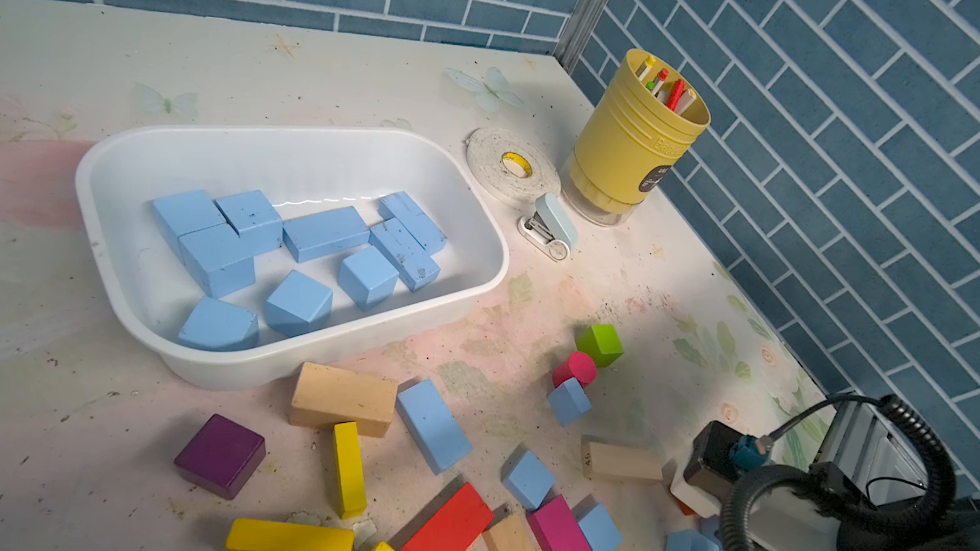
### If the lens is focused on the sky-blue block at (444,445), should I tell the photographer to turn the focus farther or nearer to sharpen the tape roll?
Farther.

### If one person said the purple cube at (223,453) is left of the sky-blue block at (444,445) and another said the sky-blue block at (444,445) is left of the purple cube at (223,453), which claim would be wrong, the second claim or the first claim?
The second claim.

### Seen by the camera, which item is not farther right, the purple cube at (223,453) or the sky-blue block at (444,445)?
The purple cube.

